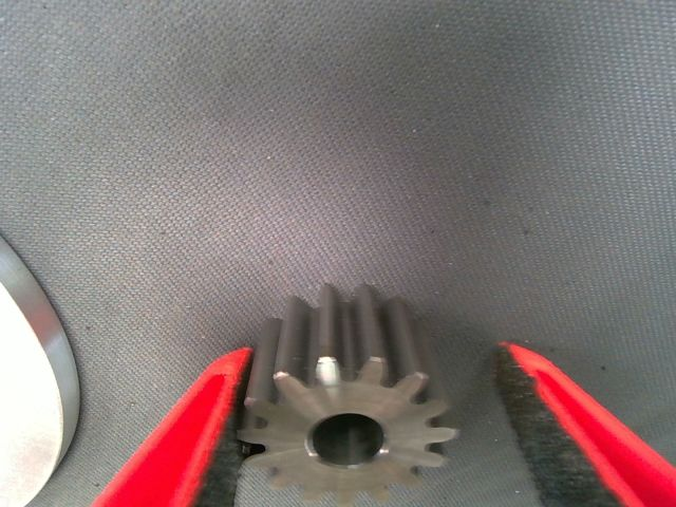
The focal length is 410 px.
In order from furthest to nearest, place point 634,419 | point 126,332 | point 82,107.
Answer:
point 634,419 → point 126,332 → point 82,107

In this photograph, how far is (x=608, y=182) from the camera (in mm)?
82

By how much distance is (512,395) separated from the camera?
9.0 cm

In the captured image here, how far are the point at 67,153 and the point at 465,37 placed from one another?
0.242 ft

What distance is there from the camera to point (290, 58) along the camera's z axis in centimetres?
6.9

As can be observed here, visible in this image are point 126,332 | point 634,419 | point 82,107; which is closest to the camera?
point 82,107

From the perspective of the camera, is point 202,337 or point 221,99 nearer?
point 221,99

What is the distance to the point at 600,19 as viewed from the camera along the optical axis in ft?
0.225

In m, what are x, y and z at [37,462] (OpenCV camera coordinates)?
(-0.079, 0.052, 0.104)

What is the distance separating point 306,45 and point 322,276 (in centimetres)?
4.4

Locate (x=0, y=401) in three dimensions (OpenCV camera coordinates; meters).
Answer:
(-0.078, 0.032, 0.092)

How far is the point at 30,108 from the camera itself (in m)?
0.070

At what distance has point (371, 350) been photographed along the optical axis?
0.072 metres

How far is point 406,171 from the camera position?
7.9 centimetres

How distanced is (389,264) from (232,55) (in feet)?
0.163

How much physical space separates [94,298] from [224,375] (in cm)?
3.5

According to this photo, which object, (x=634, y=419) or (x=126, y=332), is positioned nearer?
(x=126, y=332)

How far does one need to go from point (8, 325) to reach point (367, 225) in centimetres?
7.6

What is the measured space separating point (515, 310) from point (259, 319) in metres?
0.060

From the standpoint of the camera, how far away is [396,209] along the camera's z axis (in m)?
0.082

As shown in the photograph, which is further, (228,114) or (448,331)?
(448,331)

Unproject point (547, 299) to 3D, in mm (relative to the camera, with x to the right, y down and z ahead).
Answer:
(48, 9, 94)

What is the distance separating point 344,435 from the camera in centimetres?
8.3
